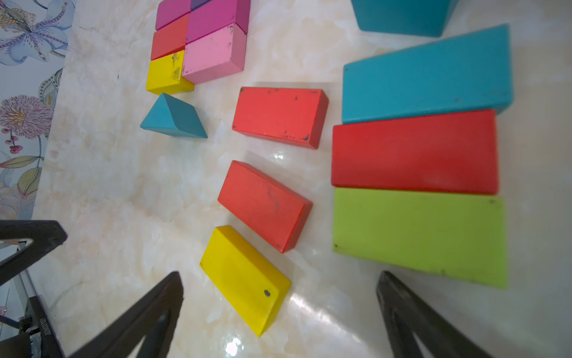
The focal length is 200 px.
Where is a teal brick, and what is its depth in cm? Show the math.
Pixel: (451, 75)
Edges: (423, 45), (428, 114)
Size in the image = √((428 − 423)² + (114 − 45)²) = 69 px
Physical size ≈ 2.9 cm
Depth = focal length × physical size ÷ size in the image = 200 × 2.9 ÷ 69 = 8.4 cm
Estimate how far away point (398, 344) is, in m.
0.08
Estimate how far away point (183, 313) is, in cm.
16.7
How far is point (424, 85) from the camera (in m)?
0.09
